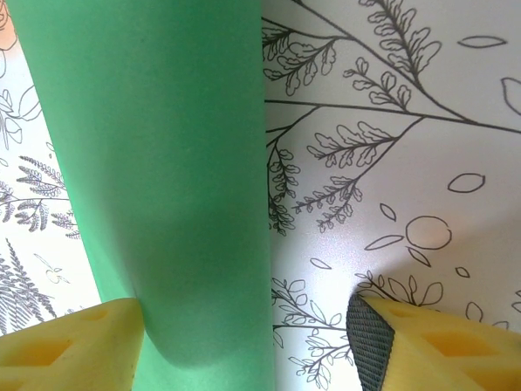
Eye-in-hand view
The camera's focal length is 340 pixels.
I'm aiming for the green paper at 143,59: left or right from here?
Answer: left
